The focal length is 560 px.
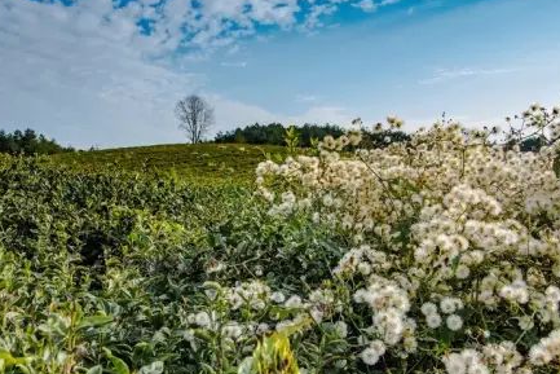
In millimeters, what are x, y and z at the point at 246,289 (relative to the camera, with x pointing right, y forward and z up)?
(-246, 4098, -740)

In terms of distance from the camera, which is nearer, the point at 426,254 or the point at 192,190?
the point at 426,254

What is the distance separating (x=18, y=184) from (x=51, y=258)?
17.6 ft

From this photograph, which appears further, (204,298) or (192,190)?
(192,190)

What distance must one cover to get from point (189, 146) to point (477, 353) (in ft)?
150

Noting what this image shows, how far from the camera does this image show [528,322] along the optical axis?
3.60 m

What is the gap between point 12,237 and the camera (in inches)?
283

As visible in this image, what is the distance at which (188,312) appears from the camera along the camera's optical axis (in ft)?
13.6

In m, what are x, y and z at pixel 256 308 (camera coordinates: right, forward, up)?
(-0.16, 3.89, -0.83)

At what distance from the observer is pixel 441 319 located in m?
3.72

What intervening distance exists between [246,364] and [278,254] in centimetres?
265

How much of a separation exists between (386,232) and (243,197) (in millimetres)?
6641

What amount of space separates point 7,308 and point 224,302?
131 cm

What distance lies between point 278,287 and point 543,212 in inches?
90.4

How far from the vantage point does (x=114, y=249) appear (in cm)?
776

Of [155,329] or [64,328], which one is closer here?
[64,328]

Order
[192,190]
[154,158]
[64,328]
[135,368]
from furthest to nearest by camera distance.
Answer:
[154,158] → [192,190] → [135,368] → [64,328]

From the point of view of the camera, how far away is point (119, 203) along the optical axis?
34.2 ft

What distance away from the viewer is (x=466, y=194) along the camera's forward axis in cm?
424

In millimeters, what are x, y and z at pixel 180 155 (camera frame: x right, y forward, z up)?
(-7238, 40682, 2250)

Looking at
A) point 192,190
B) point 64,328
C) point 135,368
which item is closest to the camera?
point 64,328

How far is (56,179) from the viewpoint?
1160cm

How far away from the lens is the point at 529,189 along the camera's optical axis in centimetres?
496
